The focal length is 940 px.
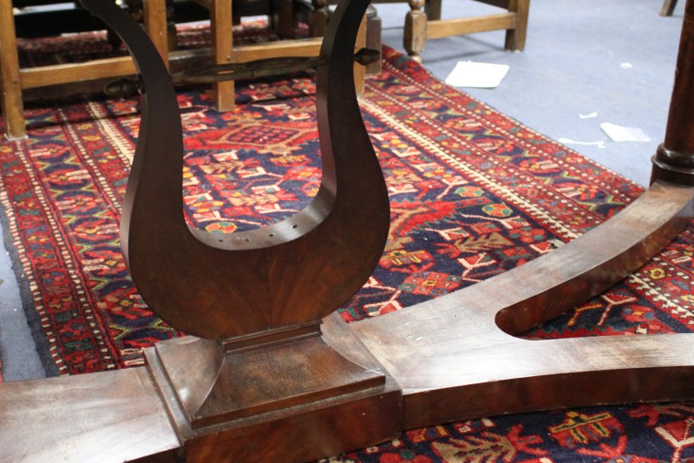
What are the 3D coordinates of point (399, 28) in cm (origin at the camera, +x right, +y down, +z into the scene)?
(21, -82, 378)

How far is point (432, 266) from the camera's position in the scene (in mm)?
1827

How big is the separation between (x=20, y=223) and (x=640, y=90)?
1.94 meters

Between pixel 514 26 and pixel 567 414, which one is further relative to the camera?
pixel 514 26

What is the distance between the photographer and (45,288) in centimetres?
172

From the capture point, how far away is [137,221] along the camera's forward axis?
44.1 inches

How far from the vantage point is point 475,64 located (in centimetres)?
326

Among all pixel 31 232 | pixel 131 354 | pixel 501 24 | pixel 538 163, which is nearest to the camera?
pixel 131 354

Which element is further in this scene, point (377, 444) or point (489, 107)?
point (489, 107)

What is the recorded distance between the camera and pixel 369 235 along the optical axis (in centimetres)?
125

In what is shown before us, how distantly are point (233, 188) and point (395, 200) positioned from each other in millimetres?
385

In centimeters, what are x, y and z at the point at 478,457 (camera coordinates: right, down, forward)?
(18, 31, 128)

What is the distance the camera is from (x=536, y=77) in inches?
123

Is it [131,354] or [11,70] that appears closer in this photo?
[131,354]

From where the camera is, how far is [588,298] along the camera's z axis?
1685mm

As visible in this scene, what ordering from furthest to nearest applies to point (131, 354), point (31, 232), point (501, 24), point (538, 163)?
point (501, 24) → point (538, 163) → point (31, 232) → point (131, 354)

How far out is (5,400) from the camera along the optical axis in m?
1.23

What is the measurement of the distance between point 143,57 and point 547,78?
226 centimetres

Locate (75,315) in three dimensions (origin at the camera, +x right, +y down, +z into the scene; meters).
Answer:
(-0.48, 0.15, 1.63)

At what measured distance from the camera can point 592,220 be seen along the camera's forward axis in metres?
2.04

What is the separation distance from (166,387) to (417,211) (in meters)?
0.95

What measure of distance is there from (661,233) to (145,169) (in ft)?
3.68

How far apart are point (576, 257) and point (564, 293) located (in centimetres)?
10
